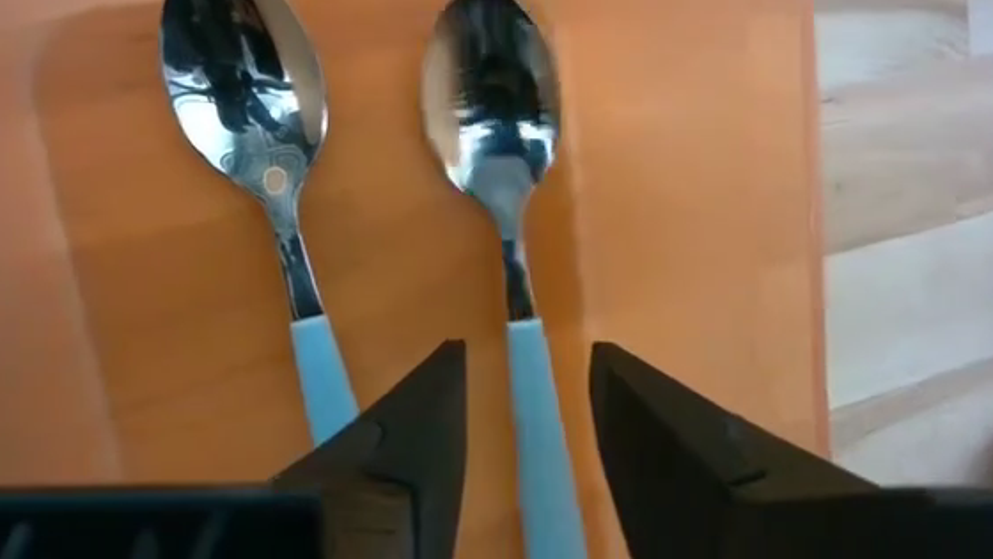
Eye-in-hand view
gripper move to the orange tray near (687, 153) (L/R, U/D, F/B) (inches; count right and down and forward as positive): (1.6, -1.3, 1.7)
